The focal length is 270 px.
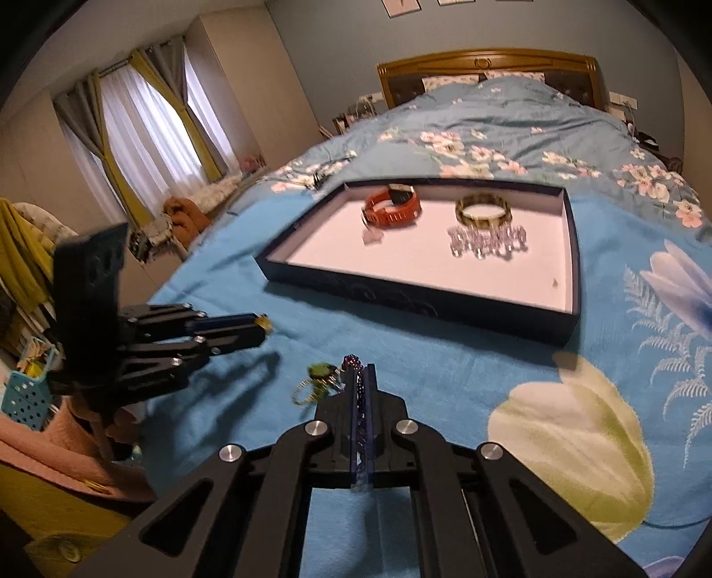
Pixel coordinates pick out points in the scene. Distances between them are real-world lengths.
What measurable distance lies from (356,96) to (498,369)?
9.195ft

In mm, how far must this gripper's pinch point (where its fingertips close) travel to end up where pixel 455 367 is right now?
68

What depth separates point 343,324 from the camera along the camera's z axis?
216mm

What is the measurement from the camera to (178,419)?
19.6cm

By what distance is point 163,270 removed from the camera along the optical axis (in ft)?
5.54

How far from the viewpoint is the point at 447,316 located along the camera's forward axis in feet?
0.60

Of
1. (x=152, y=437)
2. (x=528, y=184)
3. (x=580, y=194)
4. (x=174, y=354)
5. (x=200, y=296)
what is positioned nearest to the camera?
(x=174, y=354)

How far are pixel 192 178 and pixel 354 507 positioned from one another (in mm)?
2794

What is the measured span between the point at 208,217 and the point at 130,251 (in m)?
0.71

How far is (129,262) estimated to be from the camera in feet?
4.73

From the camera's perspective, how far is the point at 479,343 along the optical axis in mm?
165

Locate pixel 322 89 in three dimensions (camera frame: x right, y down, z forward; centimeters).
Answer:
(-35.3, -222.8, 211.3)

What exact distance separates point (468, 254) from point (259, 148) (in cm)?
257.2

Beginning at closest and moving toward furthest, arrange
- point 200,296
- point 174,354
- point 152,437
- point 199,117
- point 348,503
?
point 348,503
point 174,354
point 152,437
point 200,296
point 199,117

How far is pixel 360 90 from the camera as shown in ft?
6.47

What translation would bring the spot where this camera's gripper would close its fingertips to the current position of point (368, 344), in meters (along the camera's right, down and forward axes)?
(0.007, -0.010, 0.066)

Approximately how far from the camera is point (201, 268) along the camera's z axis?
15.37 inches

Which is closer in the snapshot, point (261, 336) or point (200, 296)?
point (261, 336)

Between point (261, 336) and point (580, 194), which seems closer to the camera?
point (261, 336)

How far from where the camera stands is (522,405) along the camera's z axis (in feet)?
0.42

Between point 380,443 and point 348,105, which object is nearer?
point 380,443

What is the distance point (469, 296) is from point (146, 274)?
2173 millimetres

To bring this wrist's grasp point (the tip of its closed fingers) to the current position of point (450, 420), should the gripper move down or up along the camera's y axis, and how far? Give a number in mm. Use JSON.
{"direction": "down", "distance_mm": 27}

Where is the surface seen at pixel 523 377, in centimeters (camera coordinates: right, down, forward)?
(9.9, 4.2, 13.9)

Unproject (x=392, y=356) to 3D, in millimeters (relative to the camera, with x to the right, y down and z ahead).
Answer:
(24, 33, 182)

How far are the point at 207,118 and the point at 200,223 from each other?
125.2cm

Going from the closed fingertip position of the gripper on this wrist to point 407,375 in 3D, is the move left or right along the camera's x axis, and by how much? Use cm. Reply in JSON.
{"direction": "right", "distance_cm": 3.1}
